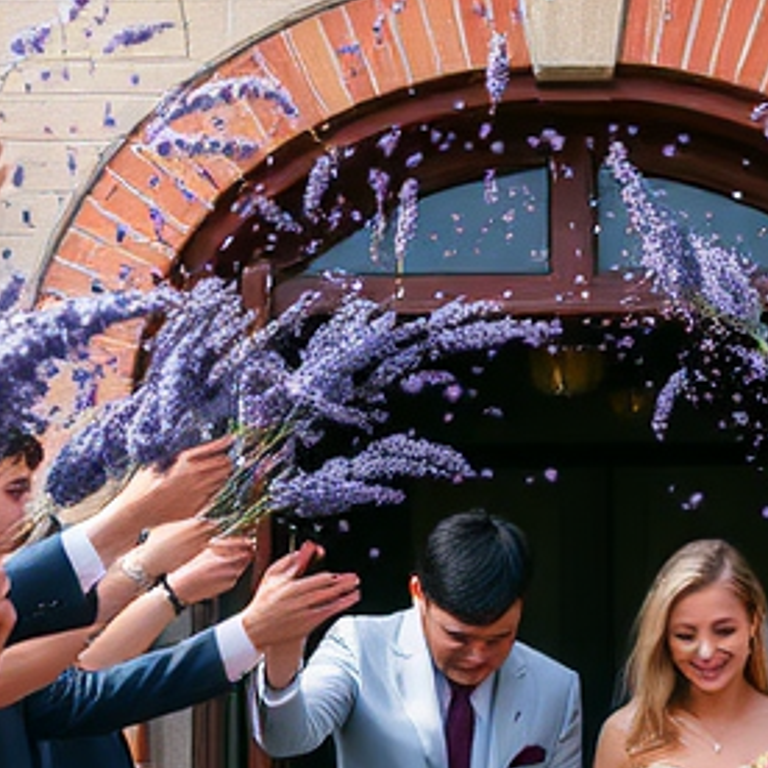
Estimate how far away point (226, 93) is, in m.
3.83
